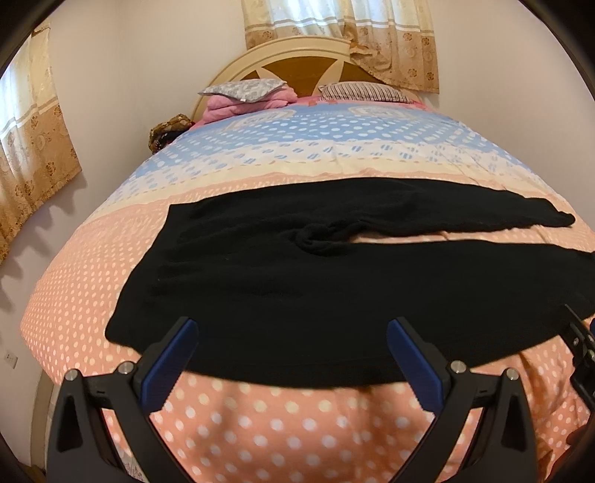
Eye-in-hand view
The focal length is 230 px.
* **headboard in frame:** yes
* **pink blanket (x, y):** (224,104)
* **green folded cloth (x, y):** not in frame
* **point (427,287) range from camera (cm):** 18.7
